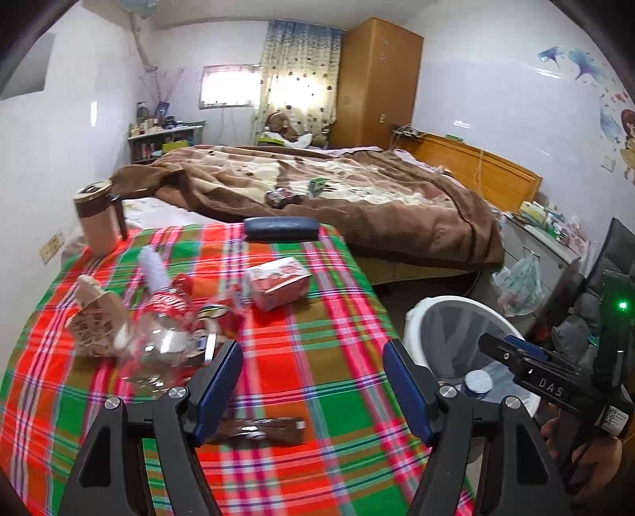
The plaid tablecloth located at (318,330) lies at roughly 28.1 centimetres from the camera.
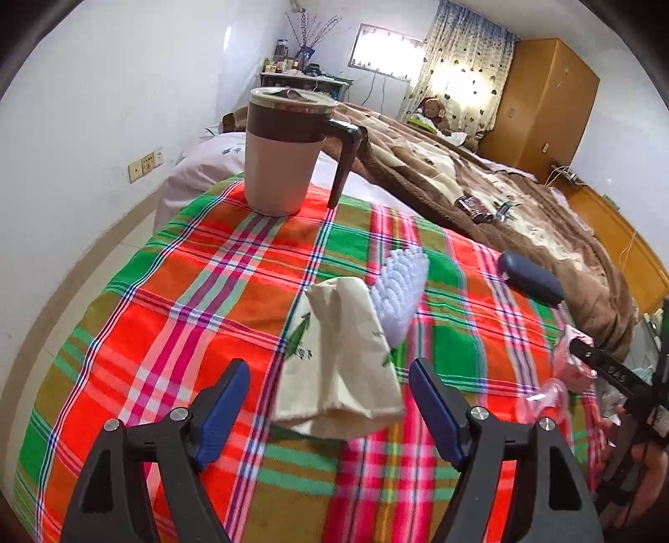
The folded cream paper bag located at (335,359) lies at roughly 14.0 centimetres from the camera.
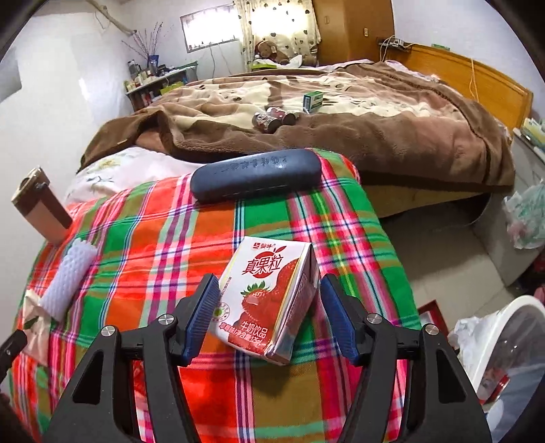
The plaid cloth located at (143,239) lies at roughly 20.7 centimetres from the camera.
